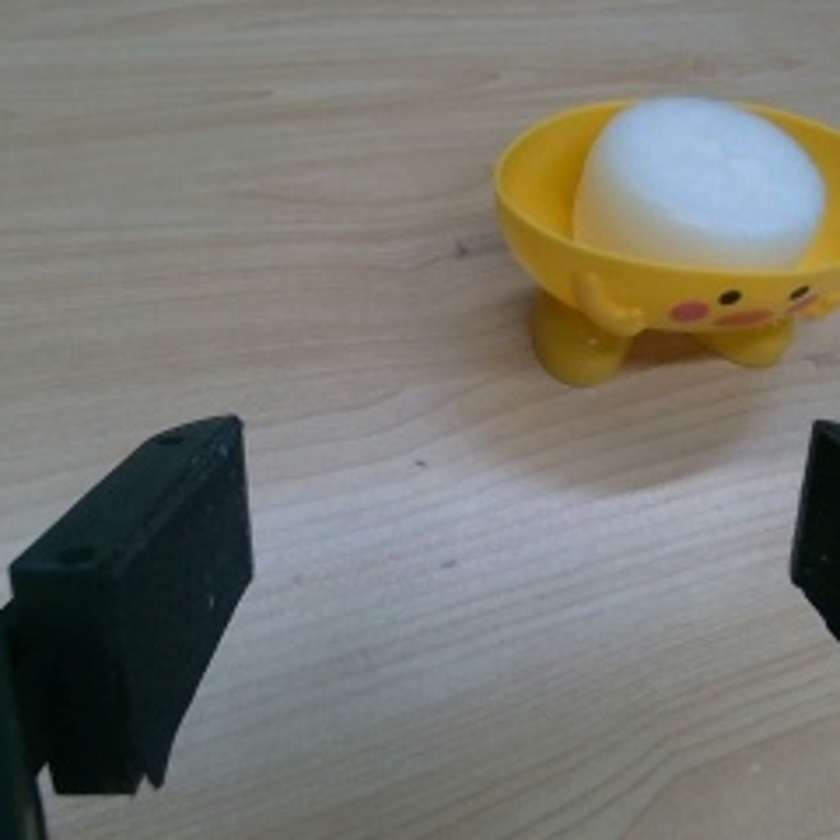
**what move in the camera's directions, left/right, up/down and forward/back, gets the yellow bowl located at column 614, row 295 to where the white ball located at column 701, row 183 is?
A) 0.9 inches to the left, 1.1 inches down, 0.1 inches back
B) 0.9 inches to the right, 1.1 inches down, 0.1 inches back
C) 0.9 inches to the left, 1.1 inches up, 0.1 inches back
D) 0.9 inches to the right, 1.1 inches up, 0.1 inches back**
D

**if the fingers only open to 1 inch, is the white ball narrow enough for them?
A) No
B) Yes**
A

